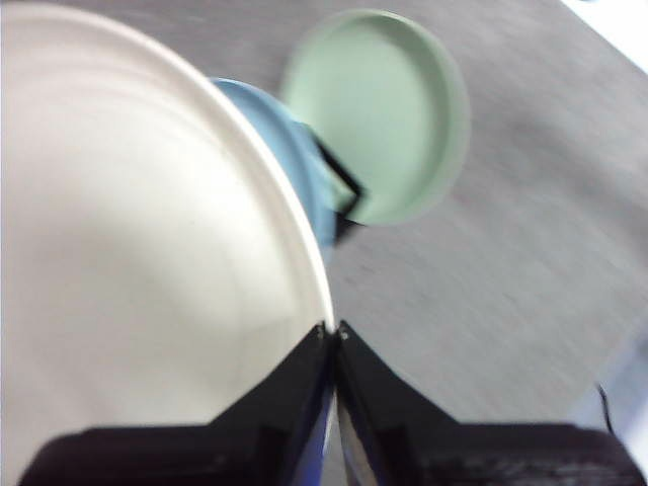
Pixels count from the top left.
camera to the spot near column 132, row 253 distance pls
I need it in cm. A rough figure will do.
15
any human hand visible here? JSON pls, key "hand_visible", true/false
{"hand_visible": false}
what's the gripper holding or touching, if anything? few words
rim of a cream-coloured dish
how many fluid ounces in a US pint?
A US pint is 16 US fluid ounces.
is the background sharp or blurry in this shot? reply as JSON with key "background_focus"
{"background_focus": "blurry"}
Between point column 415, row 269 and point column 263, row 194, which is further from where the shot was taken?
point column 415, row 269
